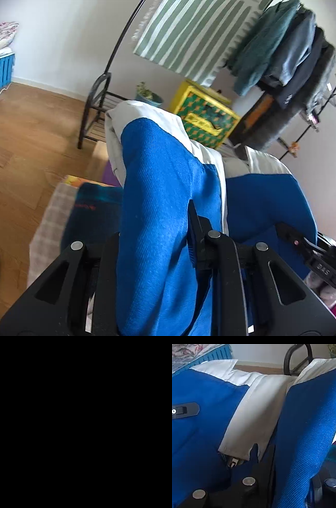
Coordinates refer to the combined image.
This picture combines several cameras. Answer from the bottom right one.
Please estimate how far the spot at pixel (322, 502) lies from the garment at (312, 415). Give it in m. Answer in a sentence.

Going straight from the spot at pixel (322, 502) to the garment at (312, 415) covers 0.055 m.

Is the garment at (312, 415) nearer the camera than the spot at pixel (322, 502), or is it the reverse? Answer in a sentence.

Of the garment at (312, 415) and the spot at pixel (322, 502), the one in front from the camera's view is the spot at pixel (322, 502).

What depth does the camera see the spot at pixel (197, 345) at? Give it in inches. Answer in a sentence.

The distance from the camera to the spot at pixel (197, 345) is 56.9 in.

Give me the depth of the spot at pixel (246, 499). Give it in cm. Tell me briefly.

The spot at pixel (246, 499) sits 7.5 cm from the camera.

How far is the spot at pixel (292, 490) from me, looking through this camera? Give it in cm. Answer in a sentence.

The z-distance from the camera to the spot at pixel (292, 490) is 7.4 cm.

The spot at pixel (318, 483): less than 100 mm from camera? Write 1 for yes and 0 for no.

1

